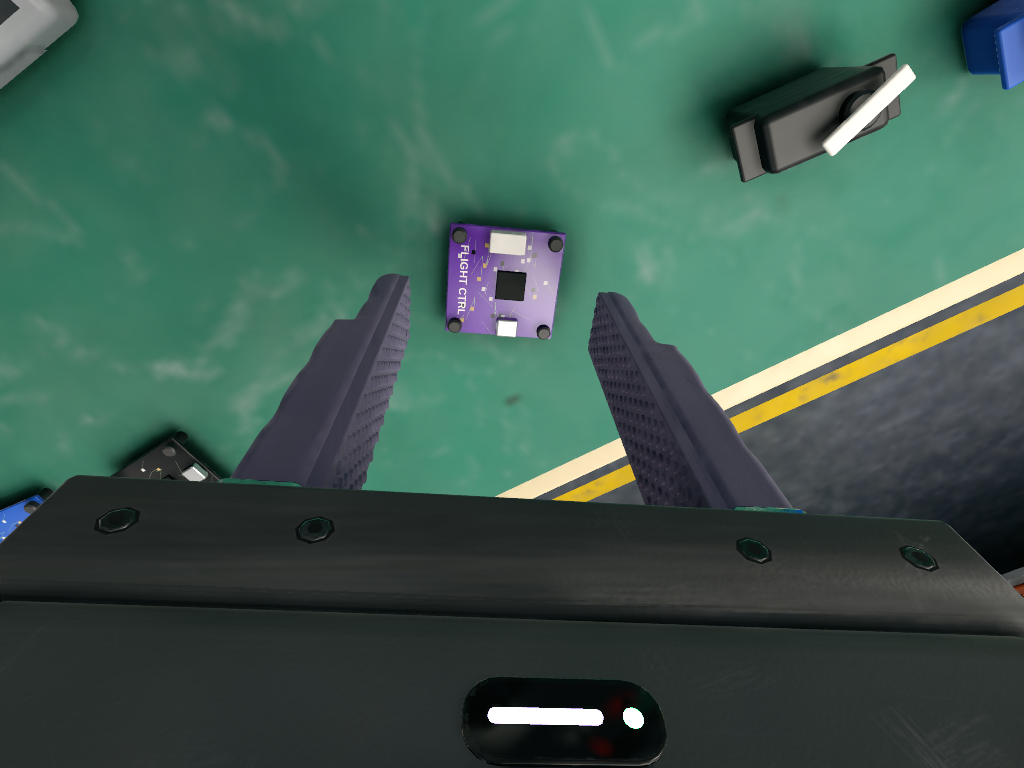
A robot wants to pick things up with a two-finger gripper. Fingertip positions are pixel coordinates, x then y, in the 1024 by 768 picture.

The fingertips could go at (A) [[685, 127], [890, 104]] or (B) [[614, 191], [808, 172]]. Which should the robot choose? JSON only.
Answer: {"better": "A", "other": "slips"}

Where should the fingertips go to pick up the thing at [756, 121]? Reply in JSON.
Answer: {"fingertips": [[781, 54], [802, 173]]}

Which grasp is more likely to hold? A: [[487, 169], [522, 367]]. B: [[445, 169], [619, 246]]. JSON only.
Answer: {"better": "A", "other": "slips"}

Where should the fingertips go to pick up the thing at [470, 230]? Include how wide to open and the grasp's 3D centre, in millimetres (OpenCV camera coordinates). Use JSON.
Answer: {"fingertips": [[421, 271], [583, 285]], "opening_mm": 69, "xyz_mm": [-4, -45, 234]}

